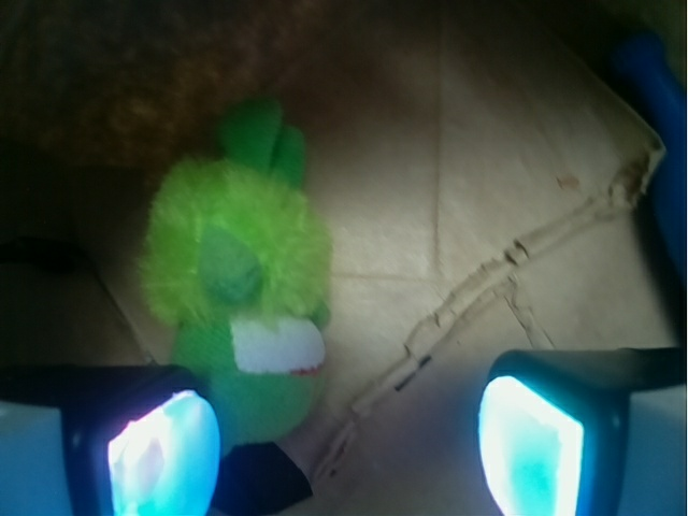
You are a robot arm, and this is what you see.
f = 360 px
Compute the depth of the point at x=122, y=306 in camera coordinates. (Unit: centimeters) Answer in a sentence.
Seen from the camera, the point at x=122, y=306 lies at a depth of 11.5 centimeters.
Compute the depth of the point at x=307, y=475 in camera coordinates. (Unit: centimeters) Answer in a sentence.
In this image, the depth of the point at x=307, y=475 is roughly 10.9 centimeters.
What distance separates the point at x=560, y=60 from the point at x=641, y=151? (Unit: centimeters) Answer in a sentence.
The point at x=560, y=60 and the point at x=641, y=151 sit about 3.9 centimeters from each other.
